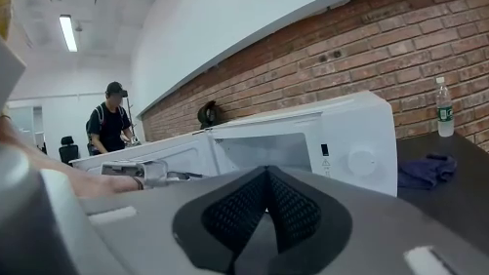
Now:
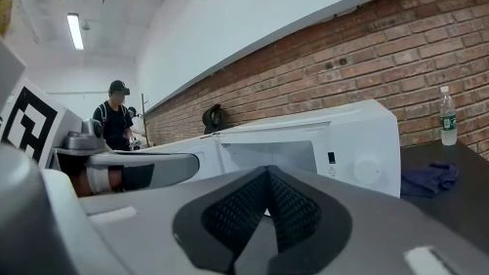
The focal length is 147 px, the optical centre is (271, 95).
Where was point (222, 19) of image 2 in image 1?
[214, 15]
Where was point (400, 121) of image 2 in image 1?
[396, 113]
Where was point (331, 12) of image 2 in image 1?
[324, 4]
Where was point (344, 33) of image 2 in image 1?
[337, 26]
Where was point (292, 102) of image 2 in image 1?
[286, 97]
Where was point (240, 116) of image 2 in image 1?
[235, 112]
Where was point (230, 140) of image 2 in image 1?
[223, 135]
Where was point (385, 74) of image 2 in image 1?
[379, 66]
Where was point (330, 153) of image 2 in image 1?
[323, 145]
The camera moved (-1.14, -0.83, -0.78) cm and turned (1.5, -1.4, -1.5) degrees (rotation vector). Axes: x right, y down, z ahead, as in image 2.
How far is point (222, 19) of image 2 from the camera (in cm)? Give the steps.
Match in image 1: (214, 15)
Lens distortion: too large to triangulate
Depth by eye ≈ 97.7 cm
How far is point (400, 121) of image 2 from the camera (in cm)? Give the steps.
Match in image 1: (396, 113)
Lens distortion: too large to triangulate
Depth by eye ≈ 52.5 cm
